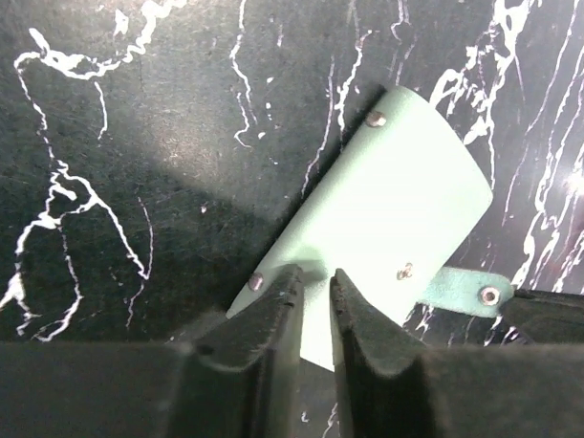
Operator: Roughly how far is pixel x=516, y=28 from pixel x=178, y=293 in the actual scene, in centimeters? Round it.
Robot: That's roughly 19 cm.
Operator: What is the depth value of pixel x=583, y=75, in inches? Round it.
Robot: 10 in from the camera.
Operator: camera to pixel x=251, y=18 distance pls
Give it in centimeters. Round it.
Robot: Maybe 12 cm.
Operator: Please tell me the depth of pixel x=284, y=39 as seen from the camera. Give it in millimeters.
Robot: 124 mm or so.
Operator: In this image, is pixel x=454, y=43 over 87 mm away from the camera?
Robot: Yes
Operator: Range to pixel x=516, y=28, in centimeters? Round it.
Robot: Pixel x=516, y=28 sits about 19 cm away.
